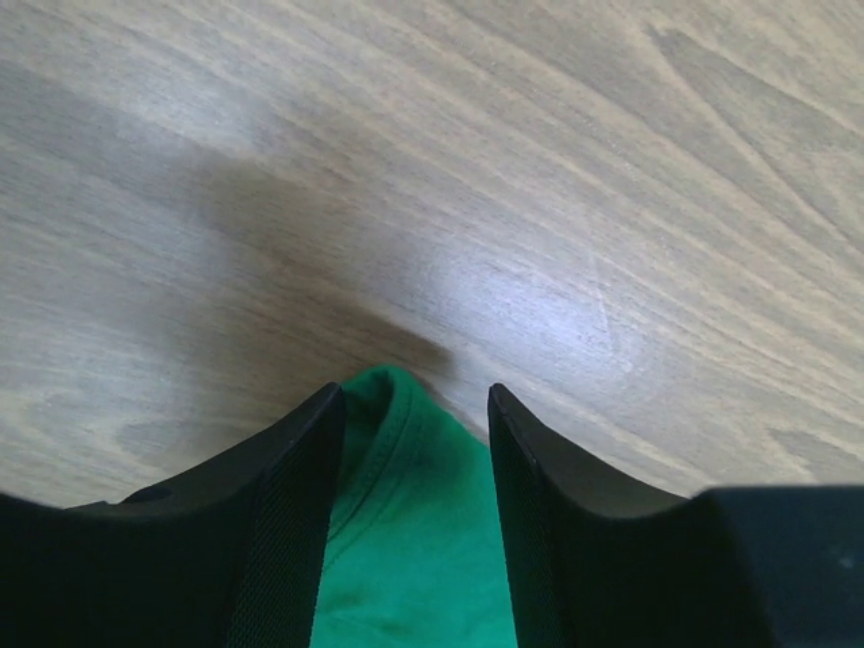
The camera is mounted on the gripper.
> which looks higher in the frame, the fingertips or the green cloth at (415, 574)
the fingertips
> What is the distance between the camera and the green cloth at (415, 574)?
0.164 m
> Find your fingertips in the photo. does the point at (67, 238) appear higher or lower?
higher
